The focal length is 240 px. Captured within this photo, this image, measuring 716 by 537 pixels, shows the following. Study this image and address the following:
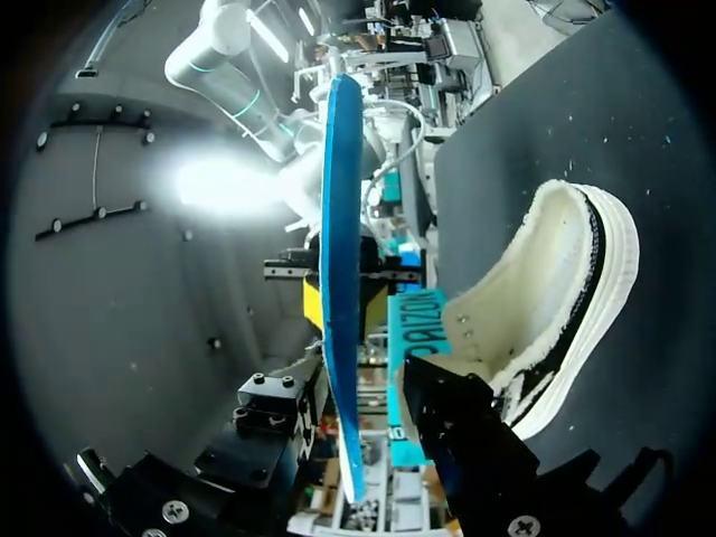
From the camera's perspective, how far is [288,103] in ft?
12.51

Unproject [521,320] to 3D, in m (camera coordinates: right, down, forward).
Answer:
(0.143, 0.042, 0.179)

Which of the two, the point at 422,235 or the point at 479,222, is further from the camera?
the point at 422,235

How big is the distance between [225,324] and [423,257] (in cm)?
278.8

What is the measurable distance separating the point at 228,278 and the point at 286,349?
2059mm

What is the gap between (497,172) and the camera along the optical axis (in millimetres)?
245

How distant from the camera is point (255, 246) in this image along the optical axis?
11.728 ft

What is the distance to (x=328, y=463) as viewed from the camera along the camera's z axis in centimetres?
176.1

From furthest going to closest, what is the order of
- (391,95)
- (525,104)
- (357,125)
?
(391,95)
(525,104)
(357,125)

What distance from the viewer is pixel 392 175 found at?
2679 mm

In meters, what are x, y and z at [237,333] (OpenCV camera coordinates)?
(-1.869, 0.867, 3.052)

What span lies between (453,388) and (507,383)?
0.05 m

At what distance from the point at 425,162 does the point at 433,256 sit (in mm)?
540

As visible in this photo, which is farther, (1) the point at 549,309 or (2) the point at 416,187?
(2) the point at 416,187

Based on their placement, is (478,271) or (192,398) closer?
(478,271)

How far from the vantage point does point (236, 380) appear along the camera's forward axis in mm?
2868

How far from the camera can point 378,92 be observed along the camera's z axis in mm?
2957

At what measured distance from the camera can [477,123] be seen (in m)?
0.27

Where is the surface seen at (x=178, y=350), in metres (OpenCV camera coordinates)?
(-2.049, 0.833, 1.903)

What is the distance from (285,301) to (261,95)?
4560 millimetres

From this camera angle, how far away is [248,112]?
433 mm

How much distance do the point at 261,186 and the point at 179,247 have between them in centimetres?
120.0

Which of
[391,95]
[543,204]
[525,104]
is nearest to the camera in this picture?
[543,204]
